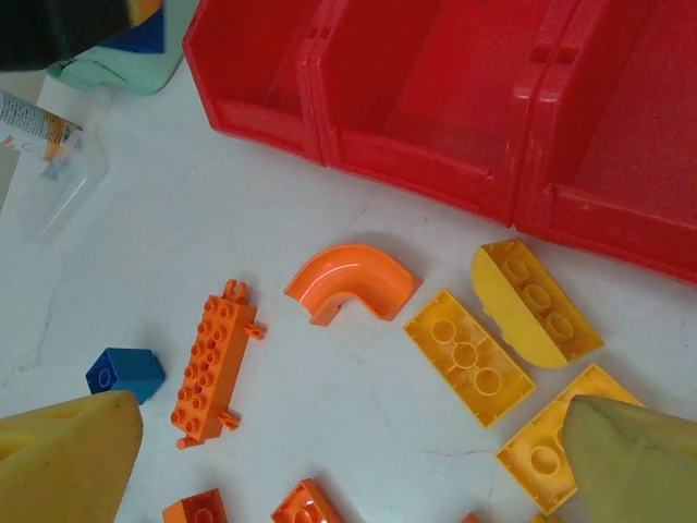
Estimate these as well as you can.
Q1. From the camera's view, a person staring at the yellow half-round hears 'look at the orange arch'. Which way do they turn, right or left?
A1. Left

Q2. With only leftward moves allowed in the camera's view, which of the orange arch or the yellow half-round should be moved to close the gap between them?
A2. The yellow half-round

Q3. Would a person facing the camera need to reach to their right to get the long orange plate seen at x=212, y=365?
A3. Yes

